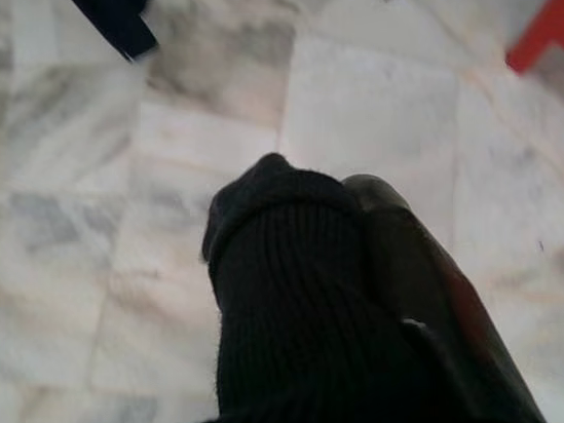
Estimate the real-world distance between pixel (163,47) and pixel (313,153).
(A) 230 mm
(B) 431 mm
(C) 123 mm
(D) 66 mm
Answer:
B
Estimate the real-world distance between pixel (310,27) and pixel (554,294).
(A) 1001 mm
(B) 677 mm
Answer:
B
Estimate the real-world distance between pixel (45,182) and pixel (398,53).
(A) 1271 mm
(B) 768 mm
(C) 3484 mm
(D) 2104 mm
Answer:
B
Camera-to-pixel (313,153) range?
(A) 1514 mm
(B) 776 mm
Answer:
B
Give the depth of pixel (398,53) relative to the camera.
(A) 7119 mm
(B) 808 mm
(C) 1669 mm
(D) 3447 mm
Answer:
B
